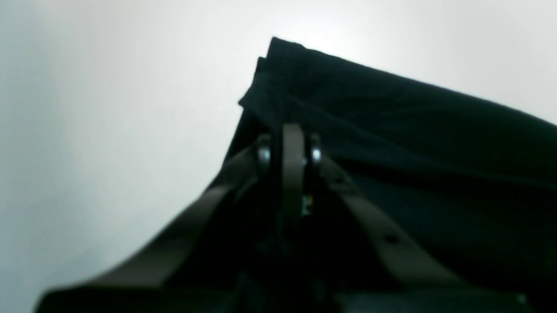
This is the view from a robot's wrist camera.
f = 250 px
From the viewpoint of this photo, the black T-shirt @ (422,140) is 15.2 centimeters away.
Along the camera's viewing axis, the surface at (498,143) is 15.1 centimeters out.
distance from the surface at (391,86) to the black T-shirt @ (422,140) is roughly 3.8 centimeters
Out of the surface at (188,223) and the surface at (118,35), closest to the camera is the surface at (188,223).
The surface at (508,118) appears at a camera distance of 15.1 centimeters.
